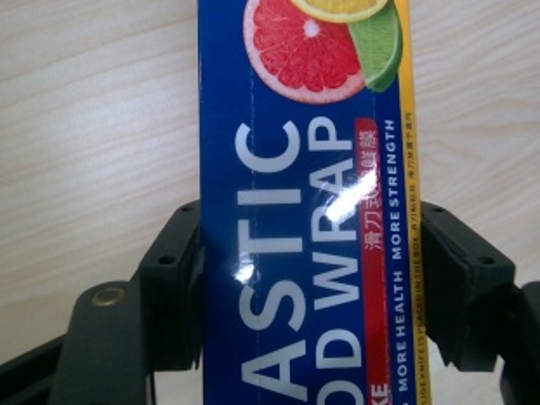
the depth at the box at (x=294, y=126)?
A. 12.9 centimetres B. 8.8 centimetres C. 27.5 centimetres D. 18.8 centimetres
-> B
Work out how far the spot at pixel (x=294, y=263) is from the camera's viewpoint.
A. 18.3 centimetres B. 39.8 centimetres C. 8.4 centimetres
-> C
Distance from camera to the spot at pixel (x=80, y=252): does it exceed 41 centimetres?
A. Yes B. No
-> B
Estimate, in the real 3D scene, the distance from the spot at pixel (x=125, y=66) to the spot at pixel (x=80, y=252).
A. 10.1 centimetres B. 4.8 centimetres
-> A
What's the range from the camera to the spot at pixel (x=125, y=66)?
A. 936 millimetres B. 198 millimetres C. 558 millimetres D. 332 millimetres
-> B
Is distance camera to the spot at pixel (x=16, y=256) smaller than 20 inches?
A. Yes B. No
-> A
